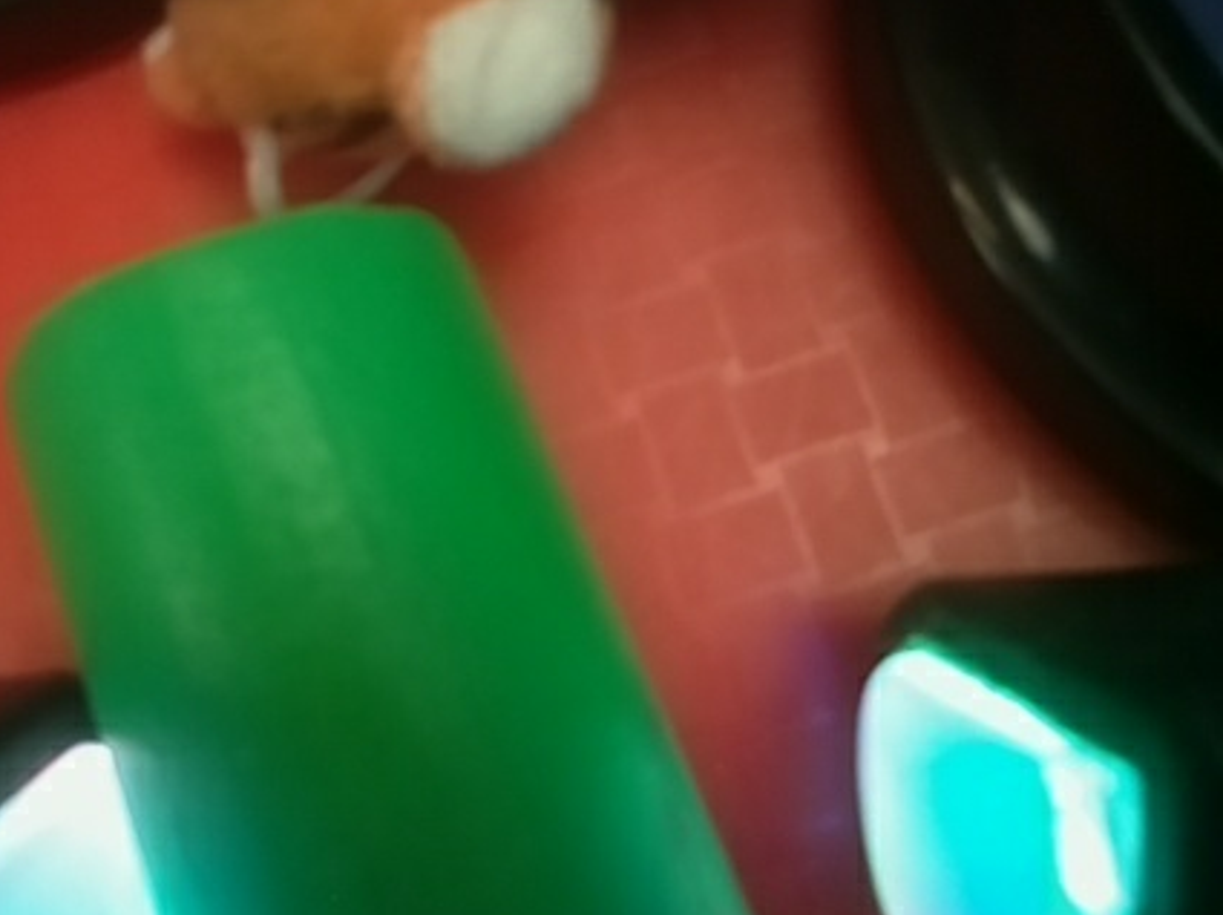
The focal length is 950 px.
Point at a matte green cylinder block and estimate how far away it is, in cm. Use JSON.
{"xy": [427, 835], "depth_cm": 4.4}
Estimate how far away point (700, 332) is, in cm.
7.1
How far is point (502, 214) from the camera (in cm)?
7.5
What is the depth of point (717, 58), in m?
0.075
